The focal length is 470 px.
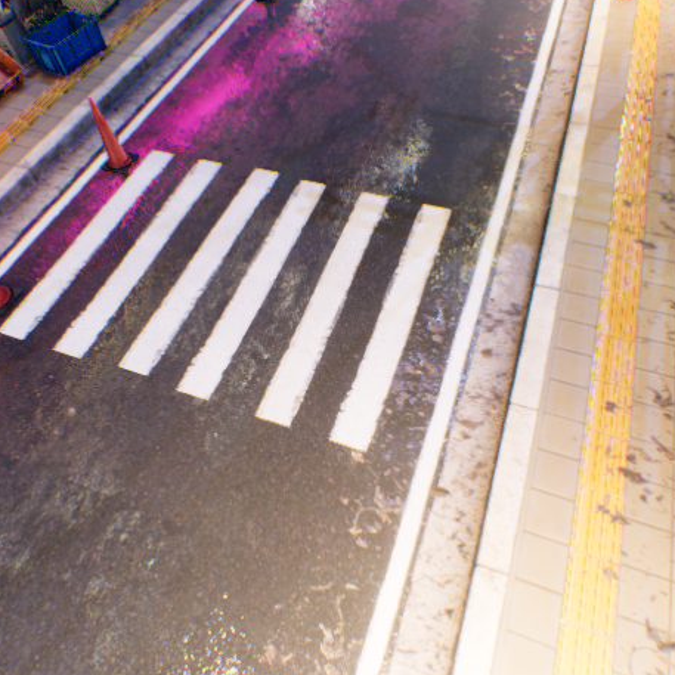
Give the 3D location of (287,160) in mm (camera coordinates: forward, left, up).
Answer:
(6399, 662, 2271)

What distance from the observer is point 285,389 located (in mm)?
4422

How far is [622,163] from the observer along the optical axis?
5764 mm

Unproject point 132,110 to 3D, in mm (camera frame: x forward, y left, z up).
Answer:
(7198, 3014, 3283)

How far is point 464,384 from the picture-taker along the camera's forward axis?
14.4 ft

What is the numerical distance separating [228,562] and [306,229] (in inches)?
146

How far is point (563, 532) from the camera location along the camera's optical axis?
3.41m

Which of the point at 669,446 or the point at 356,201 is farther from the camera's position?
the point at 356,201

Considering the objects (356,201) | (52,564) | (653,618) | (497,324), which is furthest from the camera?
(356,201)

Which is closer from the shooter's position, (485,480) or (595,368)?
(485,480)

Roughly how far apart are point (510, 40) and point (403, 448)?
23.1ft

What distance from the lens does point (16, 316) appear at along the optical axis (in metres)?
5.05

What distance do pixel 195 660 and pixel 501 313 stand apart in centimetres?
403

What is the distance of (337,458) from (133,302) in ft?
9.32

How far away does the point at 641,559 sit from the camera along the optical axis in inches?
129

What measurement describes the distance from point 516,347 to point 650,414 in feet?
3.98

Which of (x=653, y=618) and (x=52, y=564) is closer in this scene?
(x=653, y=618)

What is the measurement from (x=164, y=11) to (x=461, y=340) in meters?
7.89

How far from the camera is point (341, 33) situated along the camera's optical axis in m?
8.24

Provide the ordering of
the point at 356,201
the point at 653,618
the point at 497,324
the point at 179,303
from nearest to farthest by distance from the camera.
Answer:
the point at 653,618
the point at 497,324
the point at 179,303
the point at 356,201

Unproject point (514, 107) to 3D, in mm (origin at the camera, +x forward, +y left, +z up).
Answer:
(6865, -2418, 3106)

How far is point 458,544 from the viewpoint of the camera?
3.55 meters

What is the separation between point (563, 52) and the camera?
24.9ft
